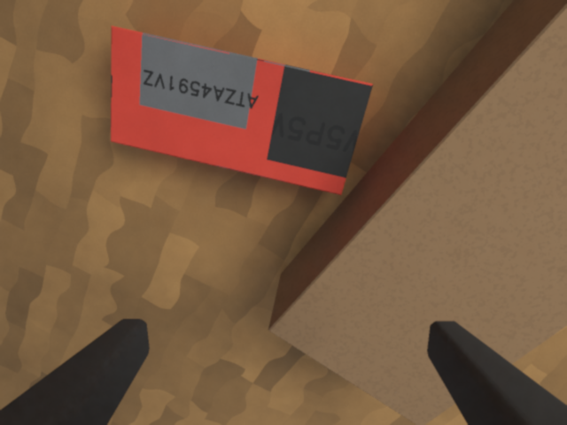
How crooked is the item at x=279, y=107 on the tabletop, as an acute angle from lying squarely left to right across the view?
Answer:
12 deg
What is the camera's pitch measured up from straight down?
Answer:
23 deg
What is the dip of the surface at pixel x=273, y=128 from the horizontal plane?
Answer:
0 deg
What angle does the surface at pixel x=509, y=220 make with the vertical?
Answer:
90 deg
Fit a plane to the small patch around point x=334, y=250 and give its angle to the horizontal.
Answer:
89 deg
